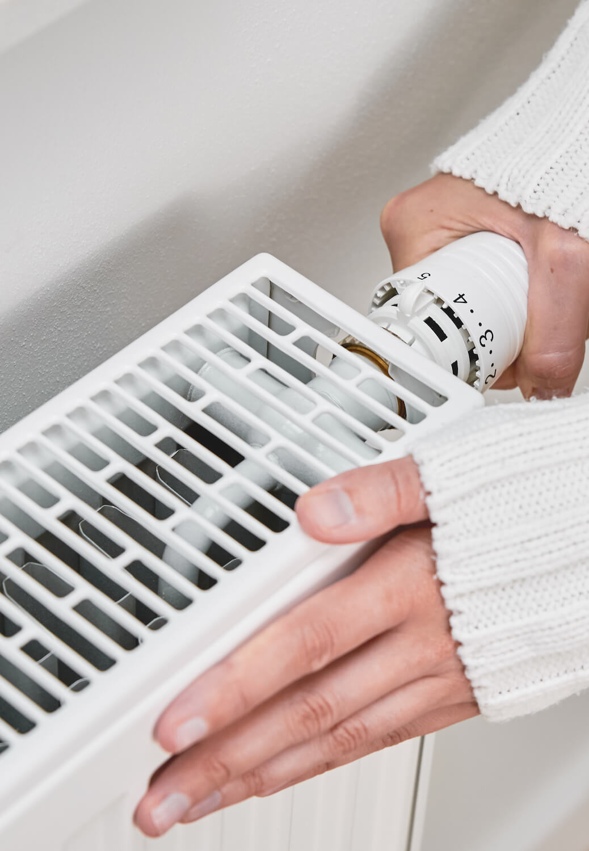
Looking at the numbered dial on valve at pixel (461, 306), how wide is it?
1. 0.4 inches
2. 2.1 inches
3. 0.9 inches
2
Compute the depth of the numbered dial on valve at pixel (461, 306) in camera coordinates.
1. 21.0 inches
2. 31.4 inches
1
